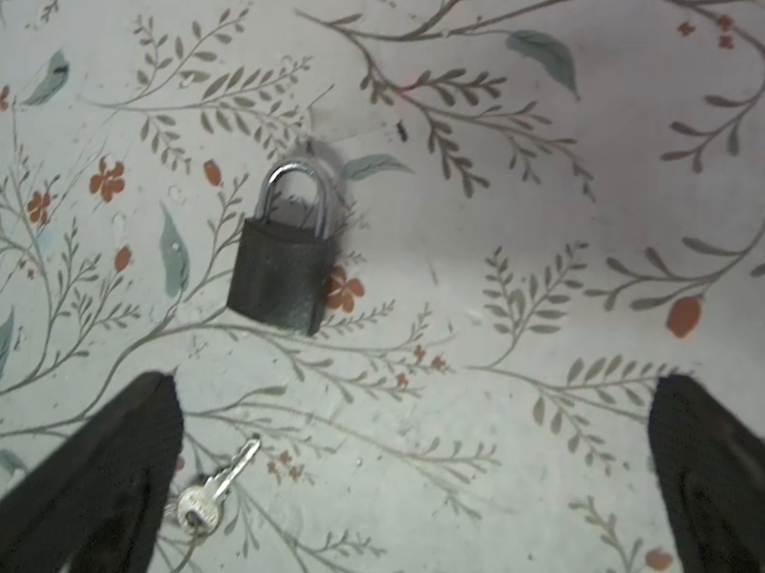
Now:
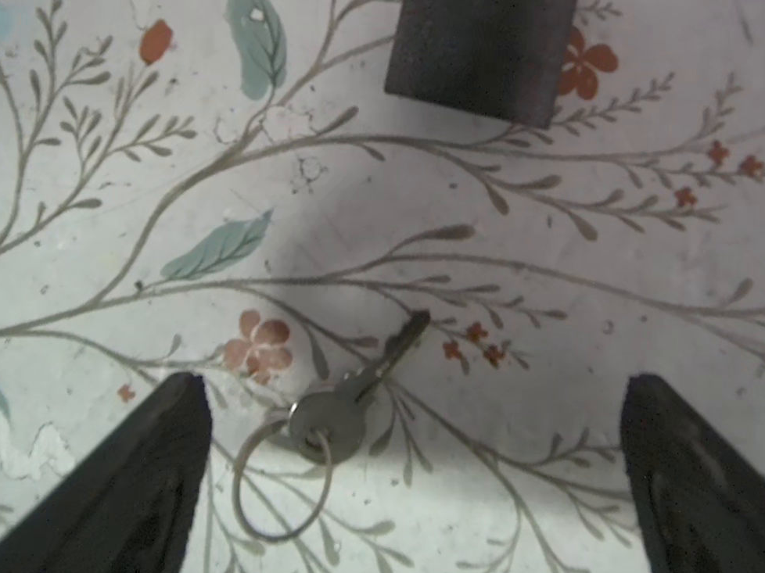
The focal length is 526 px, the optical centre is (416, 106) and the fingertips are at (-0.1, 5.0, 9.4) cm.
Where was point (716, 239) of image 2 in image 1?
[419, 409]
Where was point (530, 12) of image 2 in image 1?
[296, 269]
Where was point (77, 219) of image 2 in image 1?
[75, 362]
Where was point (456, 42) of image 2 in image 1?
[256, 284]
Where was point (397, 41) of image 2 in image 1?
[232, 279]
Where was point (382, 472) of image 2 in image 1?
[231, 547]
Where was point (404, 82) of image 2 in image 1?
[234, 303]
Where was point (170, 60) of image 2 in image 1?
[129, 270]
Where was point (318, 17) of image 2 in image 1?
[207, 250]
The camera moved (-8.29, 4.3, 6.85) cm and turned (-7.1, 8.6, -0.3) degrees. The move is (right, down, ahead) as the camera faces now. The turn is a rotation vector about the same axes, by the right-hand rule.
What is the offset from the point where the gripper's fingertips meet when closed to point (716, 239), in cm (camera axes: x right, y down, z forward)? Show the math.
In image 1: (419, 409)
Lens distortion: small
With the camera's turn undone = (419, 409) rotated by (7.1, -8.6, 0.3) degrees = (340, 330)
Shift in x = 340 - 716 = -376 px
Pixels from centre = 340 - 416 = -76 px
Depth = (focal length * move right - pixels from centre * move ahead) / shift = (526 * (-8.29) - (-76) * 6.85) / (-376) = (-4360.54 - (-520.6)) / (-376) = -3839.94 / (-376) = 10.2 cm
Right of the camera ≈ 5.8 cm
Down from the camera ≈ 2.4 cm
Offset = (right, down, depth) - fingertips = (5.8, 2.4, 10.2) - (-0.1, 5.0, 9.4) = (5.9, -2.6, 0.8) cm
Between the fingers? no
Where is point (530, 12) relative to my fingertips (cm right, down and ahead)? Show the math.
In image 1: (296, 269)
Lens distortion: small
With the camera's turn undone = (296, 269) rotated by (7.1, -8.6, 0.3) degrees = (214, 205)
Shift in x = 214 - 530 = -316 px
Pixels from centre = 214 - 416 = -202 px
Depth = (focal length * move right - pixels from centre * move ahead) / shift = (526 * (-8.29) - (-202) * 6.85) / (-316) = (-4360.54 - (-1383.7)) / (-316) = -2976.84 / (-316) = 9.4 cm
Right of the camera = (x - centre x) * depth / focal length = (530 - 416) * 9.4 / 526 = 2.0 cm
Down from the camera = (y - centre y) * depth / focal length = (12 - 106) * 9.4 / 526 = -1.7 cm
Offset = (right, down, depth) - fingertips = (2.0, -1.7, 9.4) - (-0.1, 5.0, 9.4) = (2.1, -6.7, 0.0) cm
Between the fingers? no
